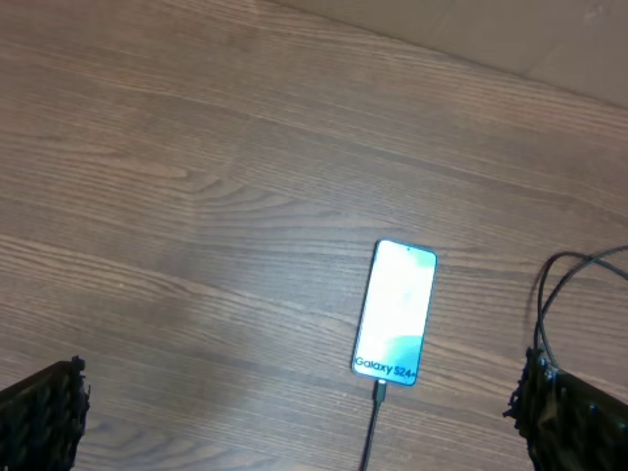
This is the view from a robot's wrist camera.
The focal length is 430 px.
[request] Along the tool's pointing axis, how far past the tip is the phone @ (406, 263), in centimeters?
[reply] Something like 36.5 cm.
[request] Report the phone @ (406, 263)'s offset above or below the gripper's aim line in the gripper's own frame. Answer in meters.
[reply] The up/down offset of the phone @ (406, 263) from the tool axis, in the gripper frame, is 0.177 m down.
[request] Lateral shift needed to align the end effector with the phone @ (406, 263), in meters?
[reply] Roughly 0.137 m to the right for the phone @ (406, 263).
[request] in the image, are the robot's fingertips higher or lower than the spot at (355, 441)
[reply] In the image, the robot's fingertips appear higher than the spot at (355, 441).
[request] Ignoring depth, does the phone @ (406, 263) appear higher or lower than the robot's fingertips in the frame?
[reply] The phone @ (406, 263) is higher in the frame.
